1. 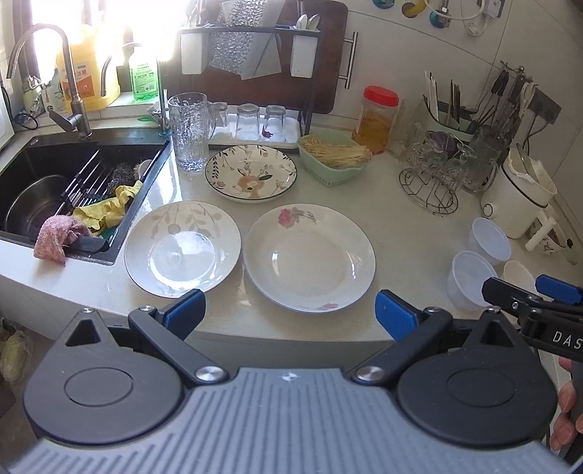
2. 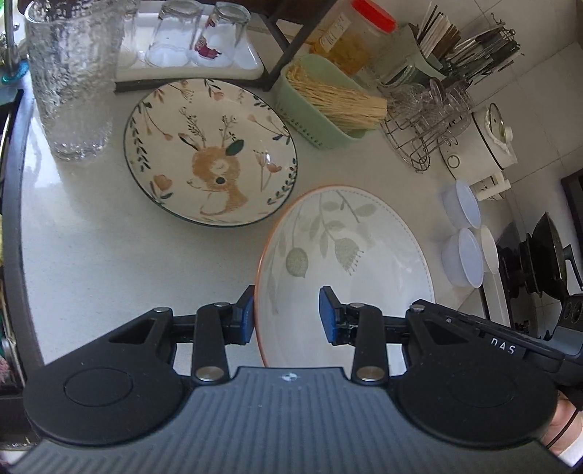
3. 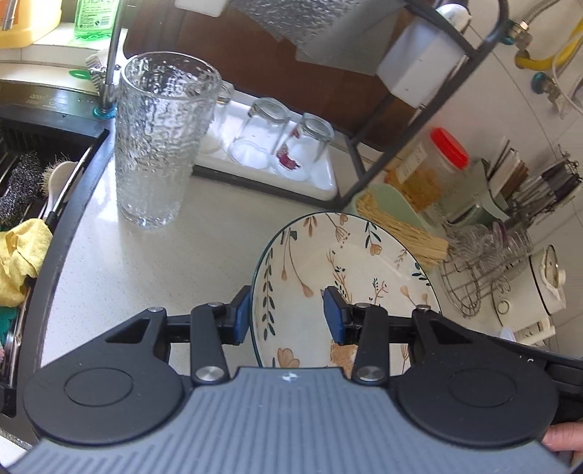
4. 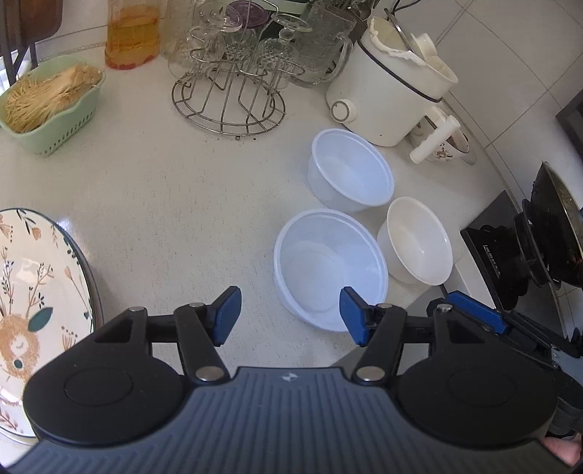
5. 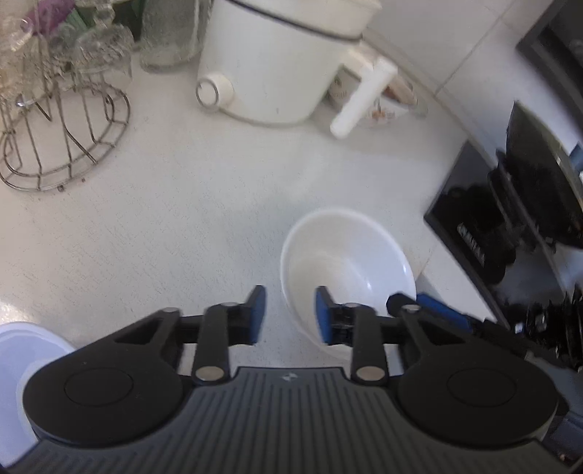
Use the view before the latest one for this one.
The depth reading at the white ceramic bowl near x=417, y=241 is 36.1 centimeters.
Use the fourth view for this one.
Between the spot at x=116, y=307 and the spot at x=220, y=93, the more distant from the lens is the spot at x=220, y=93.
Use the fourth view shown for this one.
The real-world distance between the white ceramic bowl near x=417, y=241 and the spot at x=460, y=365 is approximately 33.4 centimeters.
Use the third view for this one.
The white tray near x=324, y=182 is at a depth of 39.6 centimeters.
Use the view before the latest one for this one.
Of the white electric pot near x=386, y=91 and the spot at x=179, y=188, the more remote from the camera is the white electric pot near x=386, y=91.
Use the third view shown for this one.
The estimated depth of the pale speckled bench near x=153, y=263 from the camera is 24.0 centimeters.
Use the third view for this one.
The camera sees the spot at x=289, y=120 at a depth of 32.5 centimeters.
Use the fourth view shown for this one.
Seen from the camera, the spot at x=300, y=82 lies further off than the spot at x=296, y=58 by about 9.7 centimeters.
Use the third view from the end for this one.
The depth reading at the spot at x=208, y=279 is 25.9 centimeters.
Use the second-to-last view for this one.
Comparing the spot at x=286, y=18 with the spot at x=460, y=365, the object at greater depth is the spot at x=286, y=18.
